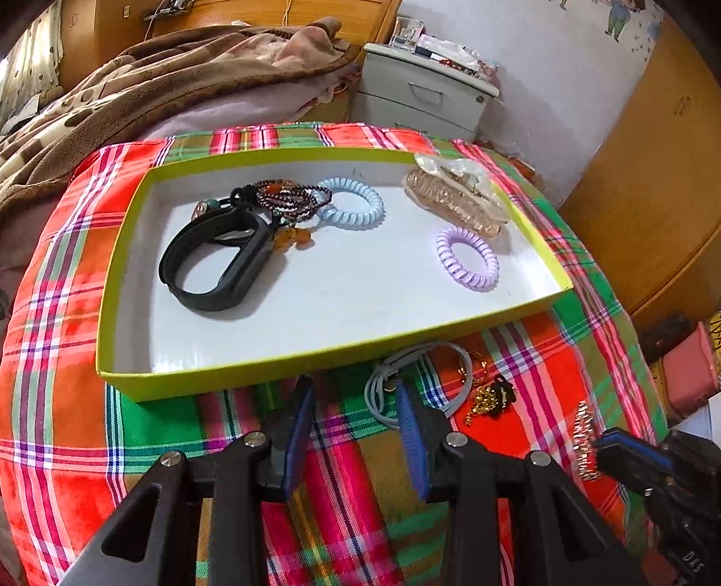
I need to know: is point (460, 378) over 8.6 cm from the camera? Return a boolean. true
